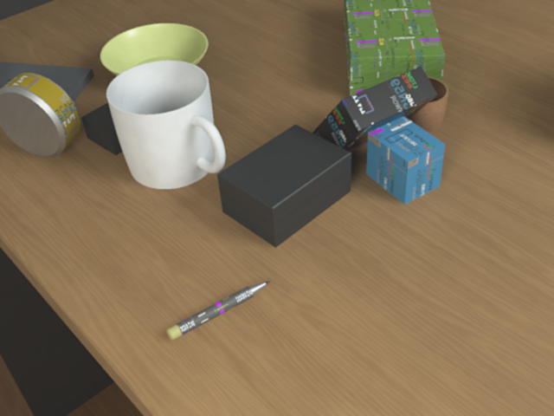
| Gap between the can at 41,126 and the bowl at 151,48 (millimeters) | 93 mm |
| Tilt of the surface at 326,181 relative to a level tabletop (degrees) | 90 degrees |
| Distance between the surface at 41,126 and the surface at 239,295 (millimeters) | 289 mm |
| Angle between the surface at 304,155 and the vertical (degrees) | 90 degrees |
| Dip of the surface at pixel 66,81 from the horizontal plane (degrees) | 0 degrees |
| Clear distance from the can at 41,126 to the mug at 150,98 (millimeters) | 50 mm |
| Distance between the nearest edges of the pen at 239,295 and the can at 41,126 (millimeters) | 259 mm |
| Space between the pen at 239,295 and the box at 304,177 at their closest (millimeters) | 42 mm |
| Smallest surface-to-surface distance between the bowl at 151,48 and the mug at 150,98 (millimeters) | 73 mm |
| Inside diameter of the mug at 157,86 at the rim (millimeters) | 94 mm |
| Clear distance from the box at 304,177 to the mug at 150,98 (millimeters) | 15 mm |
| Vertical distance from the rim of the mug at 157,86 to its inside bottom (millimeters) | 87 mm |
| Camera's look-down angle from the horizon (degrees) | 42 degrees |
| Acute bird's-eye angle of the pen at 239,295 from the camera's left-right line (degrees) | 34 degrees |
